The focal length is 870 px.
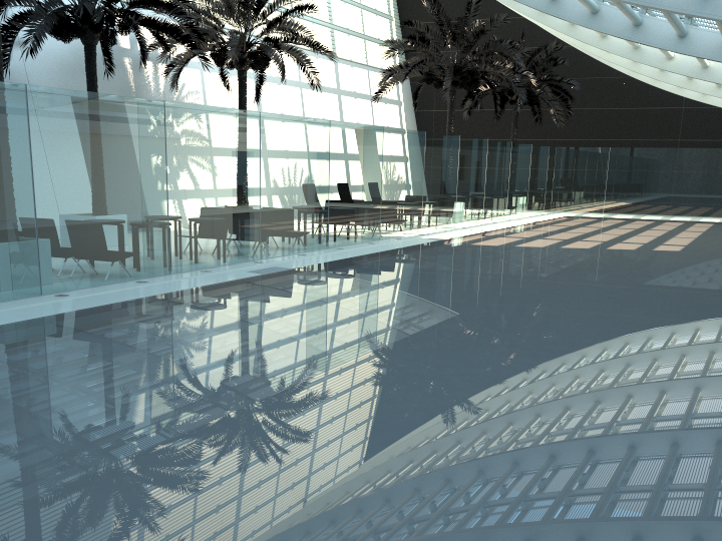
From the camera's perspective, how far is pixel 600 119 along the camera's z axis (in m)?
38.6

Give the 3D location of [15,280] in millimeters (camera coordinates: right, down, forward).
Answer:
(-4427, 119, 11203)

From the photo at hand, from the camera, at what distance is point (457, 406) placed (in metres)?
6.76

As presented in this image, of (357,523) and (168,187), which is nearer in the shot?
(357,523)

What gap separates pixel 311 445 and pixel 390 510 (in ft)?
3.97

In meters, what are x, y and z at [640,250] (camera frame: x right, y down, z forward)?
(6.51, -0.41, 21.03)

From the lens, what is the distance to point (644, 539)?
4.29 m

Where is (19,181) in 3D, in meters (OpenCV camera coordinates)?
(-4.31, -1.10, 11.25)

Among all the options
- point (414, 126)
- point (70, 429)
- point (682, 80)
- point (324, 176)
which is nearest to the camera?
point (70, 429)

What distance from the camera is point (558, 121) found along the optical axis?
1409 inches

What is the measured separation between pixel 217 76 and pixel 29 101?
16333mm

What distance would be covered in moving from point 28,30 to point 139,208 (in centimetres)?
558

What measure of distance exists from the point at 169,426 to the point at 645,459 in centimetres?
320

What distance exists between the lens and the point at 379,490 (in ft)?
16.0

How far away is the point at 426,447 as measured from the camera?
5694 millimetres

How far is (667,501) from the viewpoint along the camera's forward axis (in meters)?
4.83

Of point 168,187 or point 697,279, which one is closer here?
point 168,187

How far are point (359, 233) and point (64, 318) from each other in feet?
36.7

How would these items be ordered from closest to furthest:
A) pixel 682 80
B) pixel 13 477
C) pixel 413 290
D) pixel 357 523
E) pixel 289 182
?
pixel 357 523, pixel 13 477, pixel 413 290, pixel 289 182, pixel 682 80

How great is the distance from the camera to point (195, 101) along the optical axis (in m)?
26.0

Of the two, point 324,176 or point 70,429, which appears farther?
point 324,176

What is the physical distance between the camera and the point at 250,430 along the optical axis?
5968mm

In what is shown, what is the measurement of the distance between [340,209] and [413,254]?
206 centimetres
